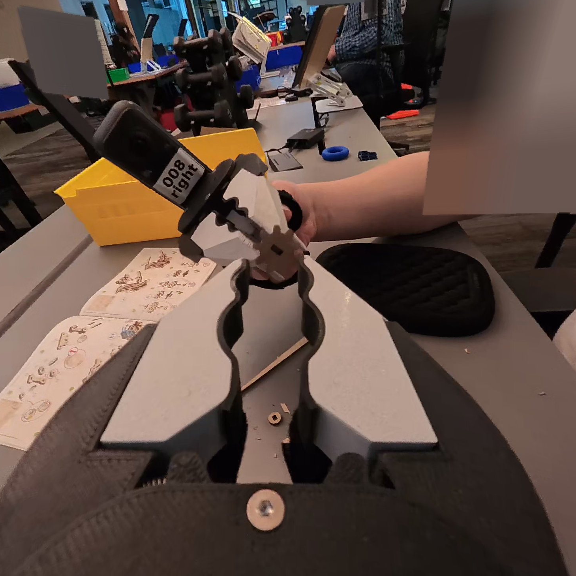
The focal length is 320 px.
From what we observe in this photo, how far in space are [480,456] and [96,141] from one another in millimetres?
270

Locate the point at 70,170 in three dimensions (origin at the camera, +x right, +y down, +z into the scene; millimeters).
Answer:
(-2581, -1384, 3636)

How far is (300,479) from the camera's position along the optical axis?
0.706 ft

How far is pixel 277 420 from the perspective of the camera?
0.25 metres

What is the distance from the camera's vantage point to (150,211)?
0.47 m

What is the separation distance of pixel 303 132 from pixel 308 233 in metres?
0.74

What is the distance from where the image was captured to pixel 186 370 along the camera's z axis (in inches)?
3.08

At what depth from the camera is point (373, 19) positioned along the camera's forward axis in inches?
57.08

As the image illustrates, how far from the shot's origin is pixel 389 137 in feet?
9.74

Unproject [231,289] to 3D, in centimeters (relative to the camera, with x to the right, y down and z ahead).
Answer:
(-2.0, 0.1, 10.9)

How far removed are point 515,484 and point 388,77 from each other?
7.044 ft

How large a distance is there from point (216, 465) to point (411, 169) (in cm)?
36.4

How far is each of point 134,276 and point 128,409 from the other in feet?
1.33

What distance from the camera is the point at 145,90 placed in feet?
12.83

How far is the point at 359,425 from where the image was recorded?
0.219ft

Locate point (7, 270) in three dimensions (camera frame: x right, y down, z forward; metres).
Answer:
(-0.458, -0.029, 0.496)

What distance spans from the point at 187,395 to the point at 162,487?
0.02m

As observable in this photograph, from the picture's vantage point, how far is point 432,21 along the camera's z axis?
1.72 meters
